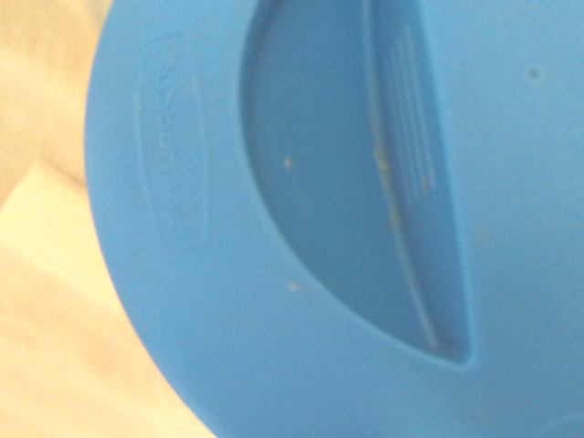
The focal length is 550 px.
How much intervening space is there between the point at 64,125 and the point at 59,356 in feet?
0.494

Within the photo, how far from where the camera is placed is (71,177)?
0.355 m

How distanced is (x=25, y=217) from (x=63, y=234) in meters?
0.025

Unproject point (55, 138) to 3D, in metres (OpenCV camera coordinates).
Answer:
(-0.150, -0.048, 0.351)

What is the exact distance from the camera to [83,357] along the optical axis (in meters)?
0.371

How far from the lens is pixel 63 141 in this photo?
0.354 m

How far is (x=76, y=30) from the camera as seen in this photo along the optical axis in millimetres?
343

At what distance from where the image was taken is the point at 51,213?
356 millimetres

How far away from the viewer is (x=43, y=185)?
1.160 ft

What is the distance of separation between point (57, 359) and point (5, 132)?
0.149m

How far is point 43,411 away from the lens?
37.0 centimetres

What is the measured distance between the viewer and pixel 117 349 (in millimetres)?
375

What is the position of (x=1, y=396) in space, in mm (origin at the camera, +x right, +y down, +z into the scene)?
(-190, 119, 363)

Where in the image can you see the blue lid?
[302,228]

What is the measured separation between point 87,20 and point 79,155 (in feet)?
0.273
